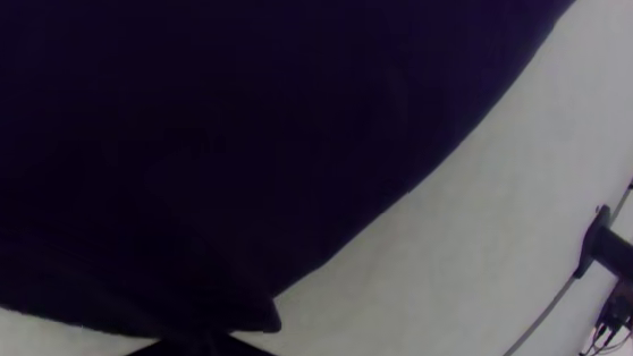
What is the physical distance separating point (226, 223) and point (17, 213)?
2.14 inches

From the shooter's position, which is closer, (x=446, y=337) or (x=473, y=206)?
(x=473, y=206)

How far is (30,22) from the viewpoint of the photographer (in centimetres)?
6.4

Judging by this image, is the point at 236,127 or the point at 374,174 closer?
the point at 236,127

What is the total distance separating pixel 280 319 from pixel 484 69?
113 mm

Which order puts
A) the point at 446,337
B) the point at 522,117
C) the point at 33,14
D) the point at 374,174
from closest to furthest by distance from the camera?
the point at 33,14, the point at 374,174, the point at 522,117, the point at 446,337

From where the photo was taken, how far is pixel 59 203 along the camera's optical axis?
7.7cm

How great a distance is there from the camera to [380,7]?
107mm

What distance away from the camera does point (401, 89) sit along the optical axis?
0.383ft

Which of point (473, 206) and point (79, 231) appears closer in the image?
point (79, 231)

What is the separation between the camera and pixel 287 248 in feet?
0.372

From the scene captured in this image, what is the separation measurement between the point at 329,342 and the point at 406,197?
0.201 feet

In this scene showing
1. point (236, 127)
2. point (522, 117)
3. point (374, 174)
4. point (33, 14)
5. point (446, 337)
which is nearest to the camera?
point (33, 14)

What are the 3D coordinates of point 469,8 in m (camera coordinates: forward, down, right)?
(0.120, -0.059, 0.056)

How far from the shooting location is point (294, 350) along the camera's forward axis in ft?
0.436

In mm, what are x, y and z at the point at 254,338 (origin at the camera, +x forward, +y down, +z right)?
(121, 53, -19)

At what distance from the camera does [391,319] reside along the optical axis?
154 mm

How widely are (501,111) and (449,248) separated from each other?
59 millimetres

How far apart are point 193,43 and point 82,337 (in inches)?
3.43

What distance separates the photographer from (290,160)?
10.6 centimetres

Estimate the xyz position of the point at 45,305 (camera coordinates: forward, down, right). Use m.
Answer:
(0.081, 0.033, -0.071)

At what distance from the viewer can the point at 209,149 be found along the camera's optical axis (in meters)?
0.095

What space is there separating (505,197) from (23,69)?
0.599 feet
